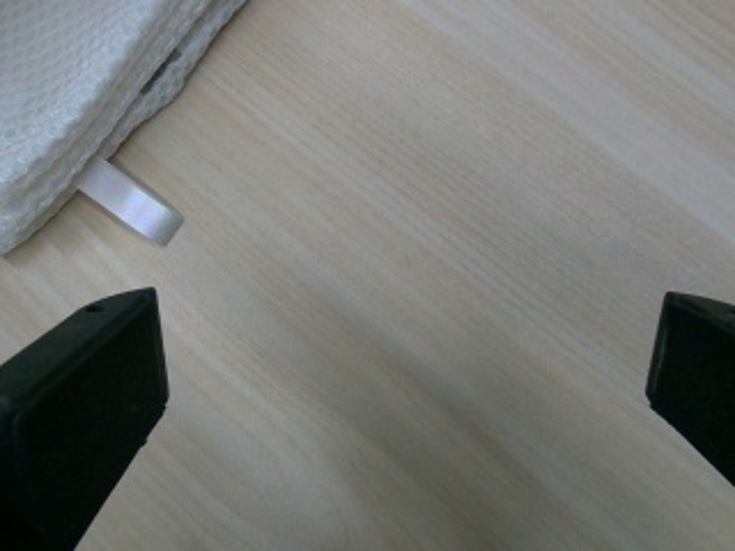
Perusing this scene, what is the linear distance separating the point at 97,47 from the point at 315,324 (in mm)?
108

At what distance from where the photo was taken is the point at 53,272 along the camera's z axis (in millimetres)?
147

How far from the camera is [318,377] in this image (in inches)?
5.47

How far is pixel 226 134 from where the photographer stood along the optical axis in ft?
0.48

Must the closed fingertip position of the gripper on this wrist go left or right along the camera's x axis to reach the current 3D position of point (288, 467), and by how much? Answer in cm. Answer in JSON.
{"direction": "left", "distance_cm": 2.9}

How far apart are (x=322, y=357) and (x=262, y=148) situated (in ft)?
0.21

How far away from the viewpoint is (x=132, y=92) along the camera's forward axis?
0.480 feet

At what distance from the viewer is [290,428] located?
13.8 centimetres

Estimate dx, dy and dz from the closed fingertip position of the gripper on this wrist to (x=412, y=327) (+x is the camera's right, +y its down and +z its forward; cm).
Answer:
(0.5, 0.8, 2.6)

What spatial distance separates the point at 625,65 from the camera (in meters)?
0.14

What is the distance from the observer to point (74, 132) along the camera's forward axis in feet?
0.48

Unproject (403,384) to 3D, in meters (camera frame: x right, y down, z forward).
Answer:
(0.010, 0.030, 0.137)

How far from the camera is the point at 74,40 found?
15.2 centimetres

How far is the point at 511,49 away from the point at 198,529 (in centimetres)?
16.2

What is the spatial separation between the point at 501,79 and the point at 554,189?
3.5 cm

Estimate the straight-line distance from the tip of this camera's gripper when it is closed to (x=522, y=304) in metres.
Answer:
0.04

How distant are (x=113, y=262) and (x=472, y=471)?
117 millimetres

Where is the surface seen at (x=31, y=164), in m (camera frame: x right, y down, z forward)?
(-0.100, -0.033, 0.146)

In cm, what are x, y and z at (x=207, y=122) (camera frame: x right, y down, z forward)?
(-4.7, -4.5, 14.7)

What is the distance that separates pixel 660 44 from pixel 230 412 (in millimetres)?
159

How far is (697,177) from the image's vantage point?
0.449 ft

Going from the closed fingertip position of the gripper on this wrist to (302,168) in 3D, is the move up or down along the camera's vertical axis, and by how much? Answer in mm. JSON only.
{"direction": "up", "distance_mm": 37}
